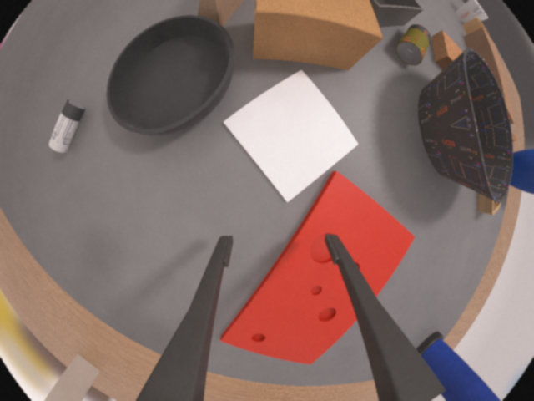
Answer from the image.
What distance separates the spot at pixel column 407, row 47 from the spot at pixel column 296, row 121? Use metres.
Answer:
0.16
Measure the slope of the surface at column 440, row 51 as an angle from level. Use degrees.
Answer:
90
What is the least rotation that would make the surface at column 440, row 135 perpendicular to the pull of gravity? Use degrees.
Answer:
76
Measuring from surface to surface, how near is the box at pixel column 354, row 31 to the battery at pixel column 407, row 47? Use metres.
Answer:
0.07
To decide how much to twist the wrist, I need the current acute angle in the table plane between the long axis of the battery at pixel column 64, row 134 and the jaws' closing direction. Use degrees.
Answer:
54
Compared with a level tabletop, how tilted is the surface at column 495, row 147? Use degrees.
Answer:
76
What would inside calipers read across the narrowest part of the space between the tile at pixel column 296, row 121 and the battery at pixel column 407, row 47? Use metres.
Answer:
0.13
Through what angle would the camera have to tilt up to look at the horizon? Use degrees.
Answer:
80
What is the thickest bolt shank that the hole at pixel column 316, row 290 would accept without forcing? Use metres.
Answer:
0.01
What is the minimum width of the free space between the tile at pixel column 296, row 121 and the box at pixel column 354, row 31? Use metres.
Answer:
0.01
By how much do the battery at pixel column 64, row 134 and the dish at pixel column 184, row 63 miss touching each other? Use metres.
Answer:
0.05
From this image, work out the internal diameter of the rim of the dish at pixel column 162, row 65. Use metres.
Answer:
0.10
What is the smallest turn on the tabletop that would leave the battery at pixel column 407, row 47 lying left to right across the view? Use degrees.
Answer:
52
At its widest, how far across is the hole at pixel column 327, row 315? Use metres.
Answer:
0.02
